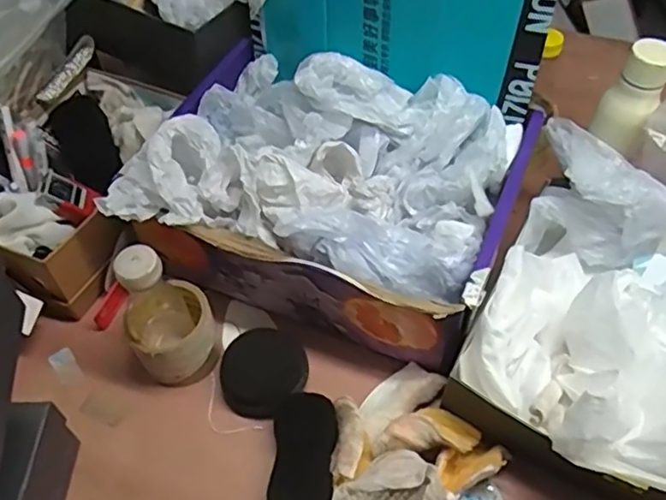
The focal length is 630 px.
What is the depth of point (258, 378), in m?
0.679
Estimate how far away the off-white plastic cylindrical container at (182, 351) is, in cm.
68.3
